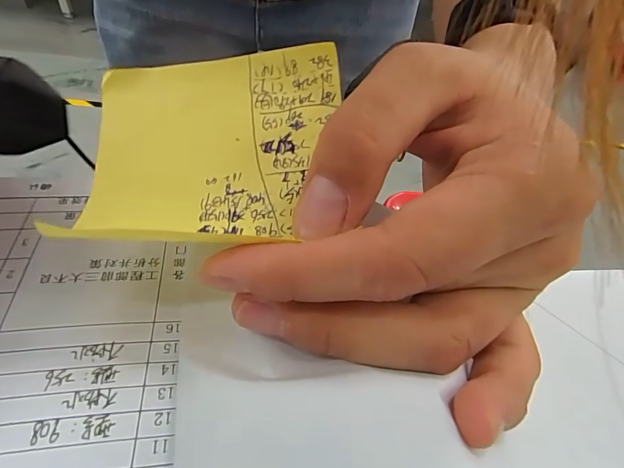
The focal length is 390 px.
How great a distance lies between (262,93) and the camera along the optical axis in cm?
12.2

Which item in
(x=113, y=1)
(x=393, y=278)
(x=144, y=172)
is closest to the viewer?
(x=393, y=278)

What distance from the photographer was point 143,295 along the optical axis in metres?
0.12

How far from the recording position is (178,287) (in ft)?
0.40

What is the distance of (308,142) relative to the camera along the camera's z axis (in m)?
0.12

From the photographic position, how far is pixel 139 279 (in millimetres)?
122

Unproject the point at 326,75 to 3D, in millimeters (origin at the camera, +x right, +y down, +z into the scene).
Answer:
(4, -48, 119)

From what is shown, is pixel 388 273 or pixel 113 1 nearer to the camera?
pixel 388 273

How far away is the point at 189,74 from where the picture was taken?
124 mm

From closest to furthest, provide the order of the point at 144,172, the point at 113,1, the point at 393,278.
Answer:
the point at 393,278 < the point at 144,172 < the point at 113,1

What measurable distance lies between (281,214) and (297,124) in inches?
1.21

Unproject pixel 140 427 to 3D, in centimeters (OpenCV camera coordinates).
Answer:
(-4.1, 4.6, 9.3)

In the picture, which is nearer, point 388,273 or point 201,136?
point 388,273

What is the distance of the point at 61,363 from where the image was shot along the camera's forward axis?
0.10 metres

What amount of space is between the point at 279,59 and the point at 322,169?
1.90 inches

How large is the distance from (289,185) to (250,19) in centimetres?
38.3

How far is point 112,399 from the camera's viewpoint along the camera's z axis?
9.6 centimetres

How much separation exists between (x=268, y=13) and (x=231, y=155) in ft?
1.24

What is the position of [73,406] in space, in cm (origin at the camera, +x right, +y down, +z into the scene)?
(-5.7, 4.2, 9.4)

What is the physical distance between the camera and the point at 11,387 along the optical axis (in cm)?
9.6

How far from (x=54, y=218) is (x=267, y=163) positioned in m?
0.08

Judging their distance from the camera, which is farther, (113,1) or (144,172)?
(113,1)
